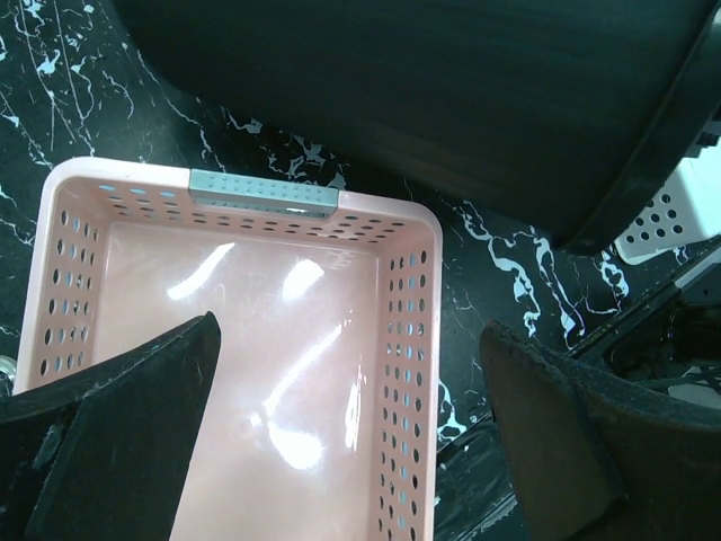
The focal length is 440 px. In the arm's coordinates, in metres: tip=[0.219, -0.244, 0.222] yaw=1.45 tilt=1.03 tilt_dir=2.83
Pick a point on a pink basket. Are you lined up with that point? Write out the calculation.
Pink basket: at (319, 278)
Spot straight below the gripper: (277, 329)
Error right in the picture ~ 0.030 m
Error up in the picture ~ 0.037 m
Picture right, in the arm's axes = (cos(yaw), sin(yaw)) = (cos(1.45), sin(1.45)) = (0.121, 0.993)
Picture up, in the arm's axes = (-sin(yaw), cos(yaw)) = (-0.993, 0.121)
Move = error right * picture right + error up * picture up = 0.030 * (0.121, 0.993) + 0.037 * (-0.993, 0.121) = (-0.033, 0.034) m
Goal = tip + move = (0.219, -0.244) + (-0.033, 0.034) = (0.186, -0.210) m
Distance to move = sqrt((-0.033)**2 + 0.034**2) = 0.047 m
Lined up (within 0.02 m)? 0.047 >= 0.02, so no
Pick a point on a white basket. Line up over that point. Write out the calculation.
White basket: at (682, 216)
Spot straight below the gripper: (277, 329)
Error right in the picture ~ 0.348 m
Error up in the picture ~ 0.100 m
Picture right, in the arm's axes = (cos(yaw), sin(yaw)) = (cos(1.45), sin(1.45)) = (0.121, 0.993)
Picture up, in the arm's axes = (-sin(yaw), cos(yaw)) = (-0.993, 0.121)
Move = error right * picture right + error up * picture up = 0.348 * (0.121, 0.993) + 0.100 * (-0.993, 0.121) = (-0.057, 0.358) m
Goal = tip + move = (0.219, -0.244) + (-0.057, 0.358) = (0.162, 0.114) m
Distance to move = sqrt((-0.057)**2 + 0.358**2) = 0.363 m
Lined up already (within 0.02 m)? 0.363 >= 0.02, so no
